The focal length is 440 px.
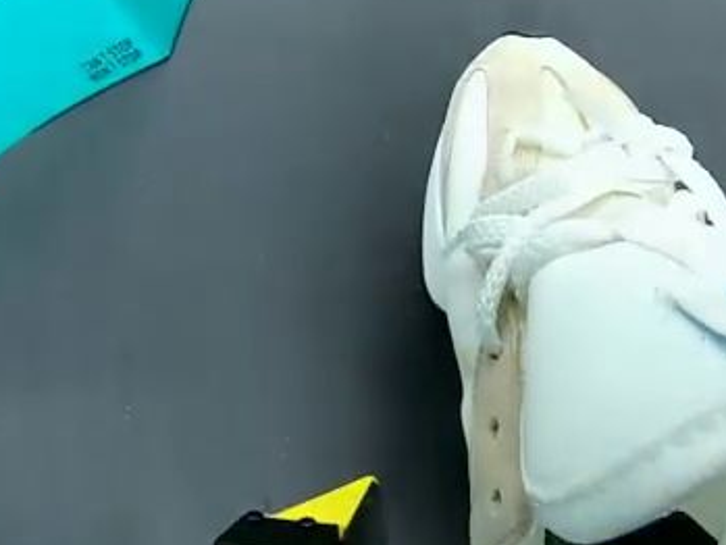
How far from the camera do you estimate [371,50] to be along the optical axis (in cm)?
23.8

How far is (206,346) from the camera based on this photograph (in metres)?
0.21

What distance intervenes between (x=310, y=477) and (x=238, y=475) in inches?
1.52

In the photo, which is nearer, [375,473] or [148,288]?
[375,473]

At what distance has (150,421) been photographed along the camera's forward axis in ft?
0.69

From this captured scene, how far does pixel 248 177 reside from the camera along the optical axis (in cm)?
23.0

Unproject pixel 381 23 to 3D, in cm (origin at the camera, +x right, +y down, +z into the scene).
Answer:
(0.3, -15.4, 24.3)

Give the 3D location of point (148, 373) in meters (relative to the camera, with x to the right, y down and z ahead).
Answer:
(-0.119, 0.050, 0.216)

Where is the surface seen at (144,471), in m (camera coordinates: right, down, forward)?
(-0.127, 0.102, 0.204)

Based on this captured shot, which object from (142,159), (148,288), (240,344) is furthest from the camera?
(142,159)

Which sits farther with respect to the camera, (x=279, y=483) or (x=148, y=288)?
(x=148, y=288)

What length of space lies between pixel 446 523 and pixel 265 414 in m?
0.10

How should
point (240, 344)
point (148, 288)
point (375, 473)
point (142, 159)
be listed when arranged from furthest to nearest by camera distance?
point (142, 159), point (148, 288), point (240, 344), point (375, 473)

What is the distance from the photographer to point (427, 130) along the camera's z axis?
21.6 cm

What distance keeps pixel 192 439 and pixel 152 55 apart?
25.7cm

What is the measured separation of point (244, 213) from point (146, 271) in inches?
2.69

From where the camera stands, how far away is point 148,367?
0.710ft

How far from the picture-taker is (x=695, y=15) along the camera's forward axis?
206 millimetres

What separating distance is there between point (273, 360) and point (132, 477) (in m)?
0.12

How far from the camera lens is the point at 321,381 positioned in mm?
195

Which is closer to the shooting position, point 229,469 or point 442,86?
point 229,469

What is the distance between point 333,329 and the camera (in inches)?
7.84

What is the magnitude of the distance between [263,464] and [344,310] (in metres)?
0.08
